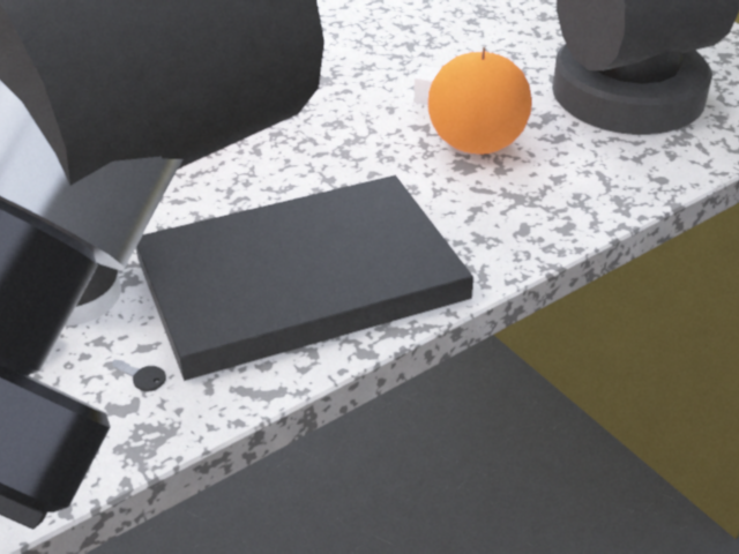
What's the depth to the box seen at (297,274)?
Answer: Approximately 66.2cm.
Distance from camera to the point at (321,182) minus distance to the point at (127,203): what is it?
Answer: Something like 46.0cm.
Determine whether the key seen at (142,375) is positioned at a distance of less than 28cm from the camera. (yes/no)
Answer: no
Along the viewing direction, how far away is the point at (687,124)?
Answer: About 83.5cm from the camera.
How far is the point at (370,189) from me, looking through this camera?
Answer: Approximately 73.5cm.
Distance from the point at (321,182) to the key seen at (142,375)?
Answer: Roughly 23.4cm.
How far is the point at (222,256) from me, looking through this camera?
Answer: Close to 67.6cm.
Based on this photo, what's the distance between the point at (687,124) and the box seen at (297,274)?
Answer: Just about 38.1cm.
